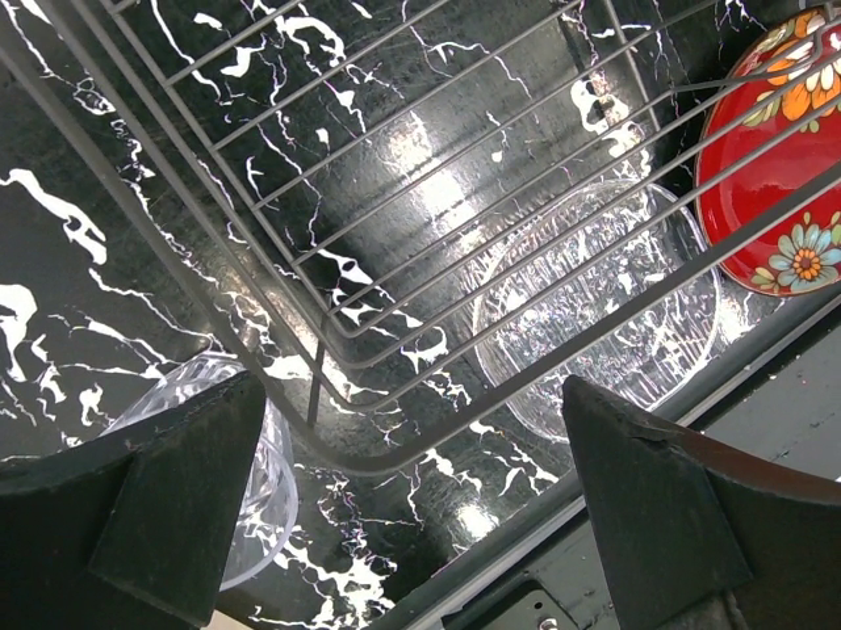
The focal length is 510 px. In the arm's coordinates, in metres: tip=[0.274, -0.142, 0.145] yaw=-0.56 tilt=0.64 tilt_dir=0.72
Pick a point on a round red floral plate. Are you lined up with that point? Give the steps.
Round red floral plate: at (795, 259)
Going straight down, the gripper lands at: (366, 293)
Offset right in the image ≈ 0.266 m
Offset up in the image ≈ 0.018 m
Image right, in the arm's axes = (cos(yaw), sin(yaw)) = (cos(-0.56), sin(-0.56)) = (0.847, -0.531)
Image up, in the arm's axes = (-sin(yaw), cos(yaw)) = (0.531, 0.847)
Move = offset right · image right + offset up · image up = 0.266 · (0.847, -0.531) + 0.018 · (0.531, 0.847) = (0.235, -0.126) m
Target = tip + move = (0.274, -0.142) + (0.235, -0.126) = (0.509, -0.268) m
Distance to move = √(0.235² + (-0.126)²) = 0.267 m
Lined up (within 0.02 m)? 0.267 ≥ 0.02, so no
